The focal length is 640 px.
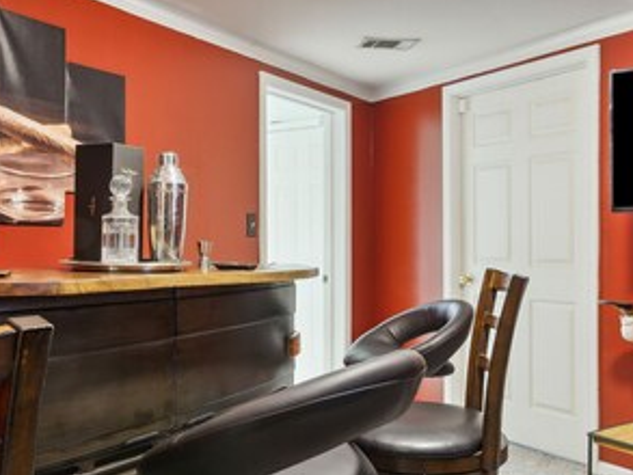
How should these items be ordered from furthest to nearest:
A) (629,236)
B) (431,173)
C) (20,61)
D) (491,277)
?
(431,173) > (629,236) > (20,61) > (491,277)

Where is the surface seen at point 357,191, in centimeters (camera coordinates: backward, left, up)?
(-475, -30, 34)

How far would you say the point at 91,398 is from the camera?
1.34 meters

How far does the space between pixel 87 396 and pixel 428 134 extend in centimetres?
356

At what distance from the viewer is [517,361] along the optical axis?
3980 mm

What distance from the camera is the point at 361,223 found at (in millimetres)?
4787

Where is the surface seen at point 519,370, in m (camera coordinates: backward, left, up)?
(-3.97, -1.24, -0.82)

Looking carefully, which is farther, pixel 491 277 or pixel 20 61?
pixel 20 61

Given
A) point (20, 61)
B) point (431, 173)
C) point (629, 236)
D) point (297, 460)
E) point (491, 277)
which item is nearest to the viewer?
point (297, 460)

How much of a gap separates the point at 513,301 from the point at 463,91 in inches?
115

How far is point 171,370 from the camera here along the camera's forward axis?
1527mm

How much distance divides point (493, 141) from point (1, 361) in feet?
12.6

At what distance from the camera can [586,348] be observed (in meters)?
3.53

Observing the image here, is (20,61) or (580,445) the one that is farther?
(580,445)

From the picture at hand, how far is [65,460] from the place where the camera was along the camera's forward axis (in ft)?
4.23

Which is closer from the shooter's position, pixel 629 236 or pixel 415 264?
pixel 629 236

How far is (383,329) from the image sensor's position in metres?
1.99

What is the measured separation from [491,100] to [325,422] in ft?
12.0

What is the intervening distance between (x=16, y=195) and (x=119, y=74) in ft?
2.66

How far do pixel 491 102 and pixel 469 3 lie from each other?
108cm

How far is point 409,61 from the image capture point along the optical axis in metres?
4.18

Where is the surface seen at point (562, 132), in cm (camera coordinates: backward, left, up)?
(-372, -140, 60)

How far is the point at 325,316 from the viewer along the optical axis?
471 centimetres
